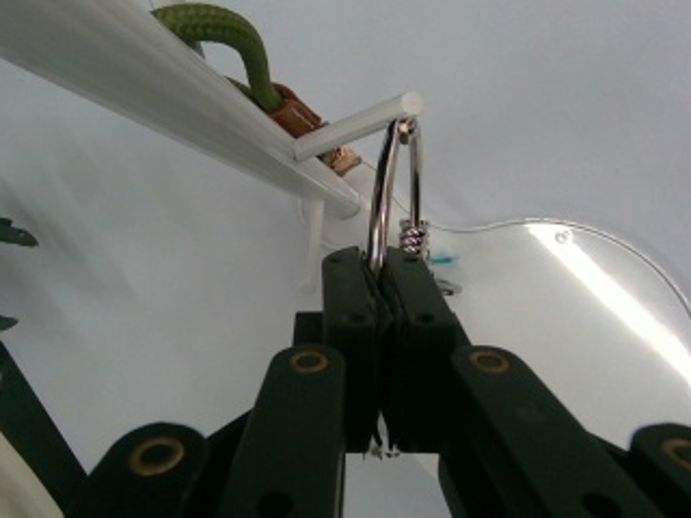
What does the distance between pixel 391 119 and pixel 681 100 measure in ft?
0.751

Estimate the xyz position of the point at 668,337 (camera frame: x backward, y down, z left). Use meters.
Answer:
(-0.252, 0.042, -0.170)

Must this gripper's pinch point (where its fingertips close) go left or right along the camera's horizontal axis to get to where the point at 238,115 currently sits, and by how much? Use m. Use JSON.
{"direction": "left", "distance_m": 0.032}

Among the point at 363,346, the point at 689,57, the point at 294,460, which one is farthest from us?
the point at 689,57

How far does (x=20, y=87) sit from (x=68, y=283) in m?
0.159

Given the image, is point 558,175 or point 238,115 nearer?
point 238,115

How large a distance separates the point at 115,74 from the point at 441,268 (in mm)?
220

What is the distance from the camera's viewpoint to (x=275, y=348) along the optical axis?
1.015ft

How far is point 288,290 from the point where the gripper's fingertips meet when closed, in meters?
0.200

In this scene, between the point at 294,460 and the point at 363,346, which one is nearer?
the point at 294,460

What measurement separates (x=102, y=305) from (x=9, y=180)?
0.130m

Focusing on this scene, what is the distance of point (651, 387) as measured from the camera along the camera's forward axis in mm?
250

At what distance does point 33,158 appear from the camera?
1.159ft

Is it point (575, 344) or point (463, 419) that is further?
point (575, 344)

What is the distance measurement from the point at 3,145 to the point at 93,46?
373 mm

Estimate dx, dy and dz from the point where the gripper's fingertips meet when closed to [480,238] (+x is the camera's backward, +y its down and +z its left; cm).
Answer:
(-15.9, -1.8, -7.2)

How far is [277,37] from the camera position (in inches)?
12.22

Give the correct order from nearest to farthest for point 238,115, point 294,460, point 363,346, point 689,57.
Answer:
point 294,460 → point 363,346 → point 238,115 → point 689,57

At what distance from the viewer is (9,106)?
35.8 centimetres

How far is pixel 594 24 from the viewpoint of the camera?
0.268m

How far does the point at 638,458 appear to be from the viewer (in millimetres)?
57

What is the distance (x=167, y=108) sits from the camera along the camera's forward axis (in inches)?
3.76

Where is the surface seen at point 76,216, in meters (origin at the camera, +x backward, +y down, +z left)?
(-0.345, -0.032, 0.202)

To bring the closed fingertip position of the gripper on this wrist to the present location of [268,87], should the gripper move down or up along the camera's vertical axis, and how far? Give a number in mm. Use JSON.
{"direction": "up", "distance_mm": 58}

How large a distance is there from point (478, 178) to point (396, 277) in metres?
0.200

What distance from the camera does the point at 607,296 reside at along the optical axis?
0.258 m

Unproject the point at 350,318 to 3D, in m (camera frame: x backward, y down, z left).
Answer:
(-0.083, 0.010, -0.001)
